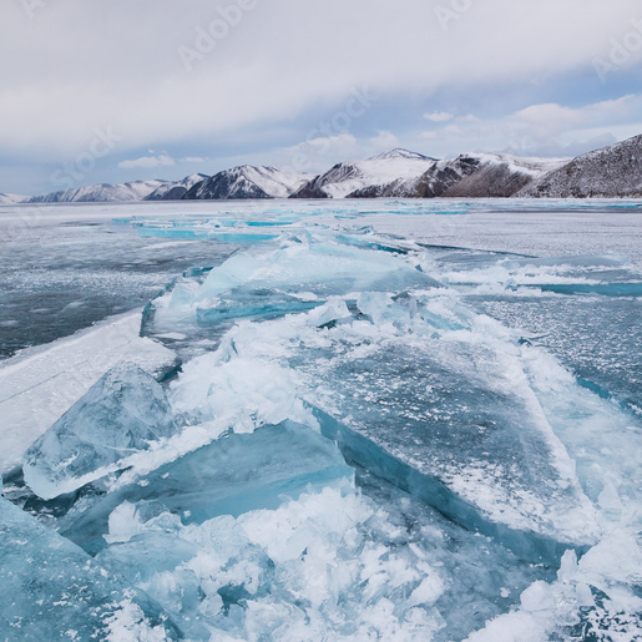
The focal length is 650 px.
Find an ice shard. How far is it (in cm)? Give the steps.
Pixel: (453, 435)
Edges: (311, 353), (595, 530)
Apparent size = sqrt((595 - 311)**2 + (530 - 353)**2) = 335 px
Real size ~ 170.0 cm
Distance from the camera = focal length * real size / apparent size = 650 * 170.0 / 335 = 329.9 cm
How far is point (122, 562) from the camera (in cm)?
244.3
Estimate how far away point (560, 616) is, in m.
2.291
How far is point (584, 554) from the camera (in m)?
2.503
